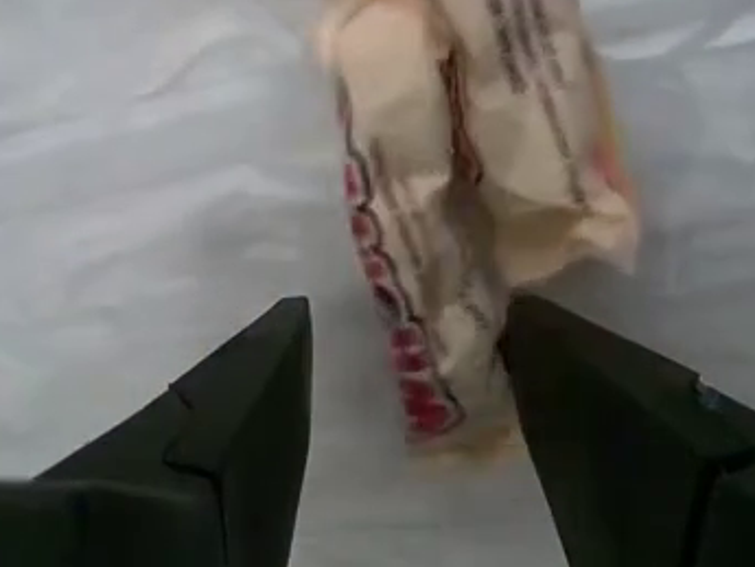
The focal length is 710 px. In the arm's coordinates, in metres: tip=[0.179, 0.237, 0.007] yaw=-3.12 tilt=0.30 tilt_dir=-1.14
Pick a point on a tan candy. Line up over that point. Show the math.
Tan candy: at (456, 230)
Spot straight below the gripper: (406, 338)
Offset right in the picture ≈ 0.007 m
Offset up in the picture ≈ 0.017 m
Picture right, in the arm's axes = (cos(yaw), sin(yaw)) = (cos(-3.12), sin(-3.12)) = (-1.000, -0.022)
Picture up, in the arm's axes = (-sin(yaw), cos(yaw)) = (0.022, -1.000)
Move = offset right × picture right + offset up × picture up = 0.007 × (-1.000, -0.022) + 0.017 × (0.022, -1.000) = (-0.007, -0.017) m
New position = tip + move = (0.179, 0.237) + (-0.007, -0.017) = (0.172, 0.220) m
Distance to move = √((-0.007)² + (-0.017)²) = 0.018 m
Already lined up (within 0.02 m)? 0.018 < 0.02, so yes
